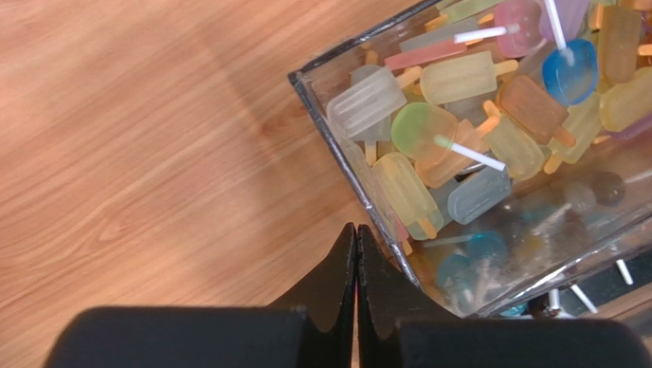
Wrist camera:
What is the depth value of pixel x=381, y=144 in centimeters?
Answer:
In this image, the depth of pixel x=381, y=144 is roughly 14.4 centimetres.
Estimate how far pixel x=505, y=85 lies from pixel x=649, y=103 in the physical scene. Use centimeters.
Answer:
In the real scene, pixel x=649, y=103 and pixel x=505, y=85 are separated by 6.3 centimetres, point to point.
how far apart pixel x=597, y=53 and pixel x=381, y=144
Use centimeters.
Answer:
The vector from pixel x=597, y=53 to pixel x=381, y=144 has a length of 8.6 centimetres.
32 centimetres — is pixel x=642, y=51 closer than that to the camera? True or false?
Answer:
True
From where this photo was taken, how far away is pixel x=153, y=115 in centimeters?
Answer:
The z-distance from the camera to pixel x=153, y=115 is 15.5 centimetres.
